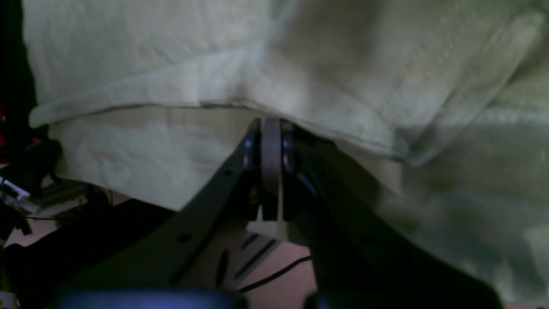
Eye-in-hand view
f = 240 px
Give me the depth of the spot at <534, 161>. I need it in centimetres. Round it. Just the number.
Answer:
7
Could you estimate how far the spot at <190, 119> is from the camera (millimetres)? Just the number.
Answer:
171
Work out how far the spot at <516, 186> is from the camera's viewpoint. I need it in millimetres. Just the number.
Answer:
79
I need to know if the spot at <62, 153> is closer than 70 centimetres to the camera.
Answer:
yep
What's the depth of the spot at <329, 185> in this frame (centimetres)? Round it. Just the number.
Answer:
8
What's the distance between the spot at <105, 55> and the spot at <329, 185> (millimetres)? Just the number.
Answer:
252
